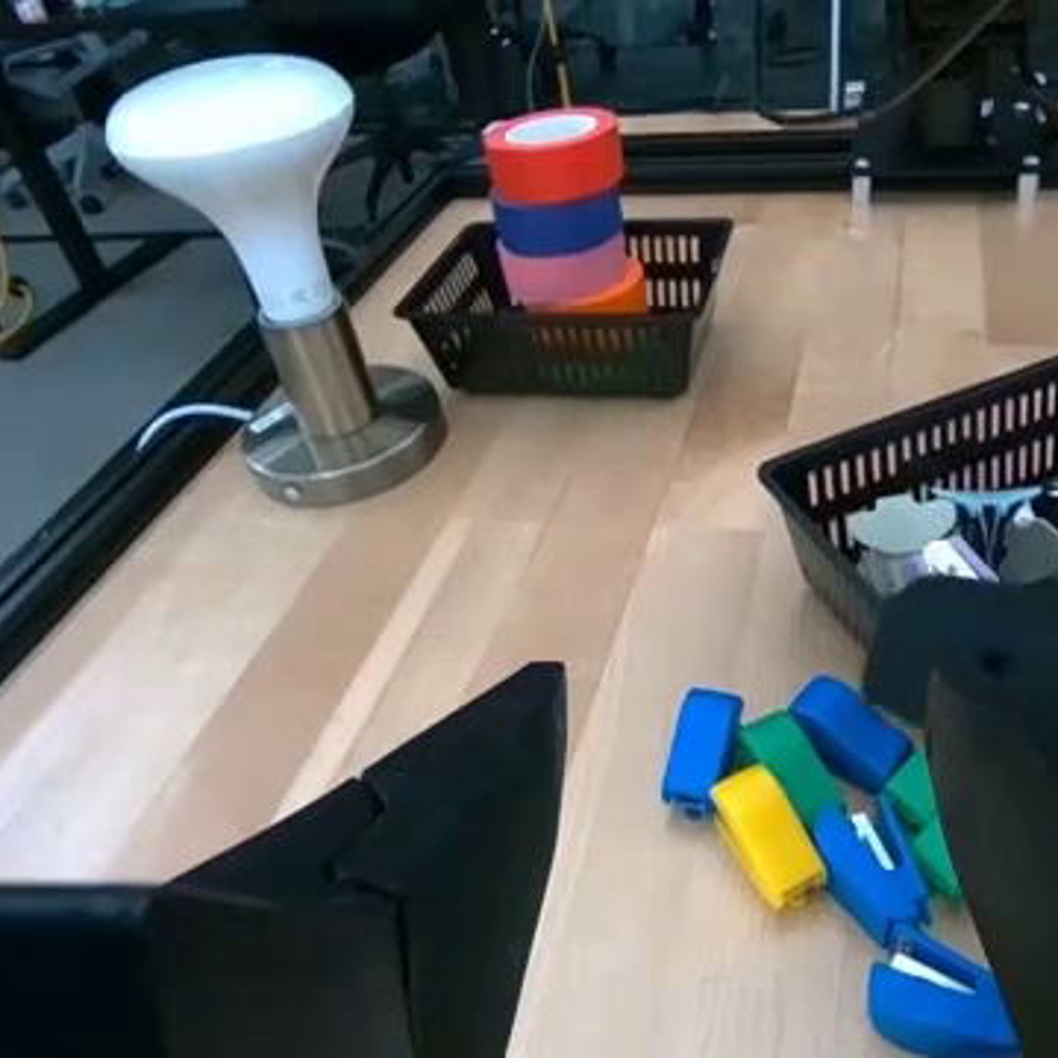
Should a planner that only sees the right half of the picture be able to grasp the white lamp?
no

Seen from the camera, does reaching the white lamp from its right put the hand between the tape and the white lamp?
yes

